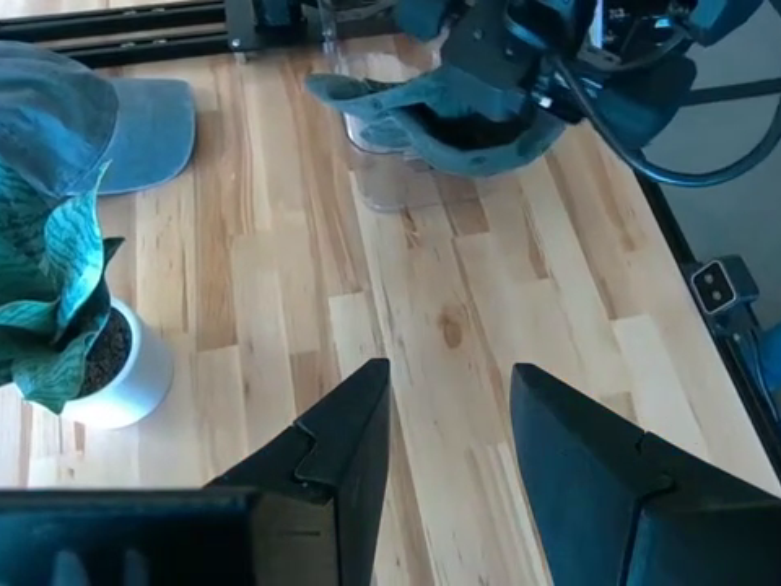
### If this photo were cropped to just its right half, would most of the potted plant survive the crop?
No

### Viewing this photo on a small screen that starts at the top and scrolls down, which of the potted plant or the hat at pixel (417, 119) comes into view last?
The potted plant

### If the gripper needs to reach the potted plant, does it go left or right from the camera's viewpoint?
Left

